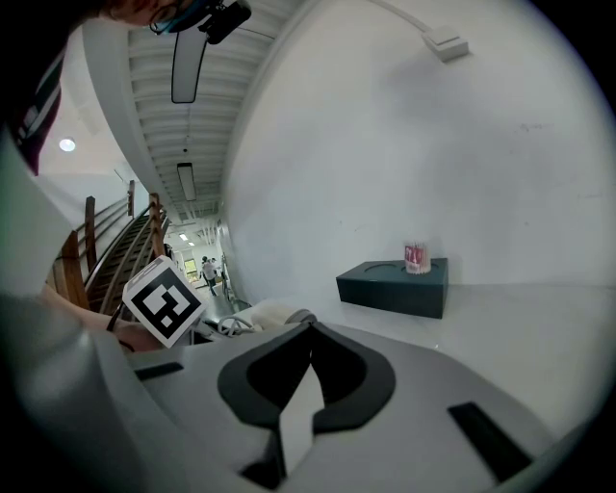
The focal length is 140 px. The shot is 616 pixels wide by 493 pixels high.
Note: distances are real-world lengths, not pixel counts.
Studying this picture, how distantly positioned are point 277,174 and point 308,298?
2.227 ft

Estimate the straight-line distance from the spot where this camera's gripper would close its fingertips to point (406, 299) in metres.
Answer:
0.228

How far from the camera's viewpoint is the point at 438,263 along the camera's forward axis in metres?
0.254

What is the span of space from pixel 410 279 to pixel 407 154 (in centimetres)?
29.9

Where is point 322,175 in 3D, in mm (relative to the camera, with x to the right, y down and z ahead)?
(48, -279, 511)

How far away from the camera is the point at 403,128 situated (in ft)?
0.865

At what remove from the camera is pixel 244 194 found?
130.1cm

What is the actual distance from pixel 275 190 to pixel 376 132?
0.621 metres

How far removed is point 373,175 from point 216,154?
8.209 feet

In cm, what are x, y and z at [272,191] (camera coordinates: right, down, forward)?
(-22.7, -35.7, 83.5)

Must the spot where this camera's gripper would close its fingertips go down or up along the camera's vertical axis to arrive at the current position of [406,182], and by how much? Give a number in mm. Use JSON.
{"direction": "up", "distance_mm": 221}

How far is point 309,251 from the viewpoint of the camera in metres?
0.675

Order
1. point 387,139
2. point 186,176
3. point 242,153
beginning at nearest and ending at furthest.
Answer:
point 387,139, point 242,153, point 186,176

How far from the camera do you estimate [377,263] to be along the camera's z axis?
38.9cm

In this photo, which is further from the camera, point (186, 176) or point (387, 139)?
point (186, 176)

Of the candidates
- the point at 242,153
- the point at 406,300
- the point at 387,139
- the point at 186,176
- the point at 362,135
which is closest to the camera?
the point at 406,300

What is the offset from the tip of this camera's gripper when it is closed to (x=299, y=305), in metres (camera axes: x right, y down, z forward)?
(-0.024, 0.114, 0.311)

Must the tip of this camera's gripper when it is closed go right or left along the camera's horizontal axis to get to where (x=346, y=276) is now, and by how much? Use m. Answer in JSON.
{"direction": "right", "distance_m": 0.096}

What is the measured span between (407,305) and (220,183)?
10.956 ft

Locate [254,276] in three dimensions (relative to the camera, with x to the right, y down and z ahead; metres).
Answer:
(-0.639, 0.311, 1.596)

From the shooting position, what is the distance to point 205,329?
0.136 metres

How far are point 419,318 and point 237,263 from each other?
2.538 m

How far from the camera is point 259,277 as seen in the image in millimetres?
1439

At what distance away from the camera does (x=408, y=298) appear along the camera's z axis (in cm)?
22.9

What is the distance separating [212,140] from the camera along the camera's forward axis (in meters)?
1.474

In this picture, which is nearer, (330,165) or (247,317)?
(247,317)

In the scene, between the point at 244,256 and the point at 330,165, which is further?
the point at 244,256
